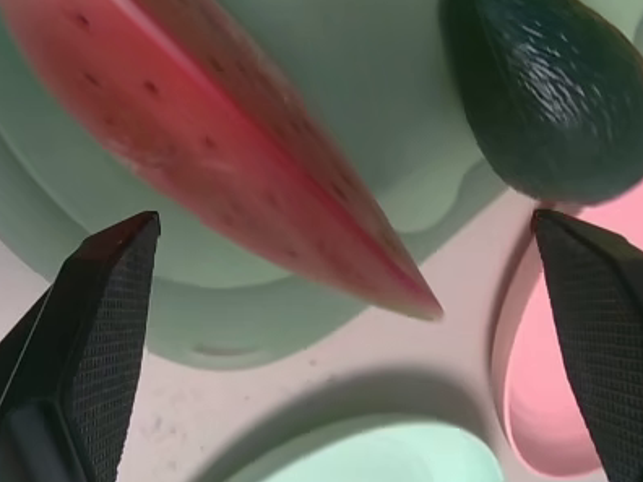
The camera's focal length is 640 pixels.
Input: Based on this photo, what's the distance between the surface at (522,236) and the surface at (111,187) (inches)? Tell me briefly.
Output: Going straight from the surface at (522,236) to the surface at (111,187) covers 6.7 inches.
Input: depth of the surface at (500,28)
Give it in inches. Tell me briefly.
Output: Seen from the camera, the surface at (500,28) lies at a depth of 7.5 inches.
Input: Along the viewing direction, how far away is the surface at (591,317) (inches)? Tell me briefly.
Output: Looking through the camera, the surface at (591,317) is about 4.1 inches away.
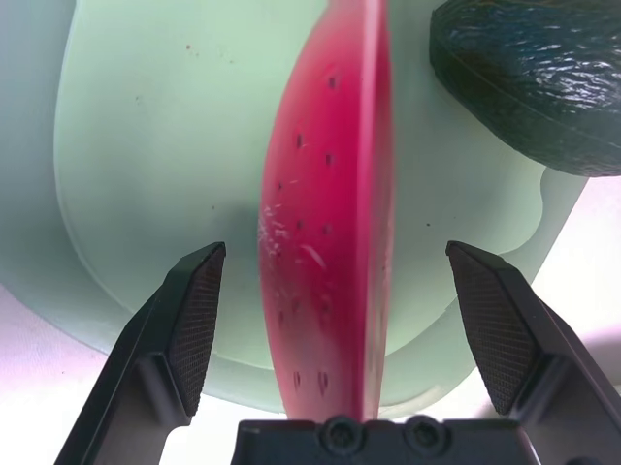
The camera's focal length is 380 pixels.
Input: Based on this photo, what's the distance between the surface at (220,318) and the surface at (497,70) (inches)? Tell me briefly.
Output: Going straight from the surface at (220,318) to the surface at (497,70) covers 4.9 inches.
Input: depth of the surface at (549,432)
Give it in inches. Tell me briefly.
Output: Seen from the camera, the surface at (549,432) lies at a depth of 3.1 inches.
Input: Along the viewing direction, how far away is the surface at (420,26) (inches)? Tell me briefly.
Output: Looking through the camera, the surface at (420,26) is about 5.2 inches away.
